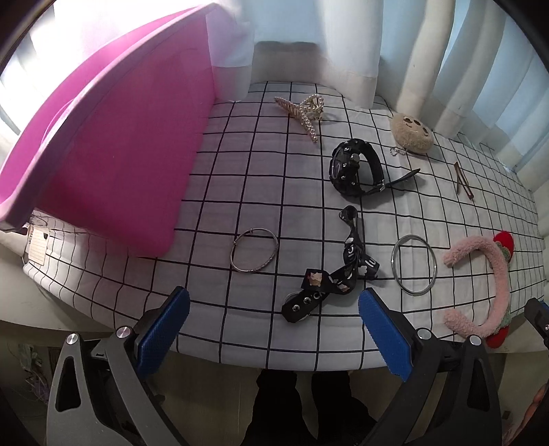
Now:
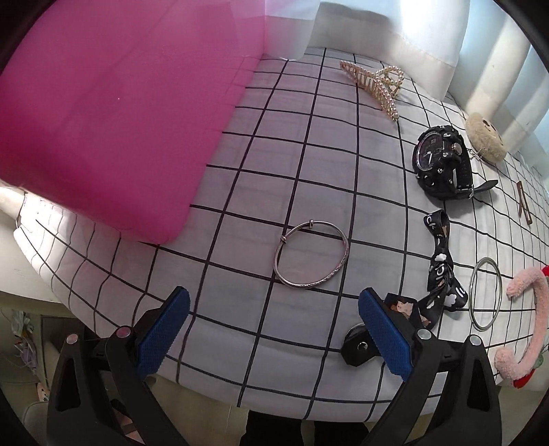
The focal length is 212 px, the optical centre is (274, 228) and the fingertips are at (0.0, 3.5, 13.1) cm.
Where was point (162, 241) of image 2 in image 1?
[158, 254]
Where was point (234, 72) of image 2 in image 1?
[192, 122]
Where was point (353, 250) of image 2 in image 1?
[282, 244]
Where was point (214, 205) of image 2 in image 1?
[190, 227]
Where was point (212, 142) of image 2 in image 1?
[183, 183]
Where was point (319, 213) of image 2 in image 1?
[257, 223]
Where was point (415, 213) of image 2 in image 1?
[331, 211]
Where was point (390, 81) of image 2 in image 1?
[312, 108]
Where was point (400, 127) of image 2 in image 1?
[323, 145]
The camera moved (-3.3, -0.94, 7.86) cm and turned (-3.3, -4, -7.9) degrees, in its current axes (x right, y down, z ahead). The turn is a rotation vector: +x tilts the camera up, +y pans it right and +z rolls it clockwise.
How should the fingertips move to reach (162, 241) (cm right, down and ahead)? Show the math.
Same point in image 1: (158, 254)
Lens distortion: too large to triangulate
Estimated depth ≈ 13.6 cm
Right of the camera ≈ -8.0 cm
Down from the camera ≈ 0.9 cm
Offset = (right, down, depth) - fingertips = (-8.0, 0.9, 13.6) - (0.0, 3.5, 13.1) = (-8.0, -2.6, 0.5) cm
Between the fingers? no
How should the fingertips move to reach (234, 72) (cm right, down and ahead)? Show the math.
Same point in image 1: (192, 122)
Lens distortion: too large to triangulate
Estimated depth ≈ 15.3 cm
Right of the camera ≈ -3.6 cm
Down from the camera ≈ -14.5 cm
Offset = (right, down, depth) - fingertips = (-3.6, -14.5, 15.3) - (0.0, 3.5, 13.1) = (-3.6, -18.0, 2.2) cm
Between the fingers? no
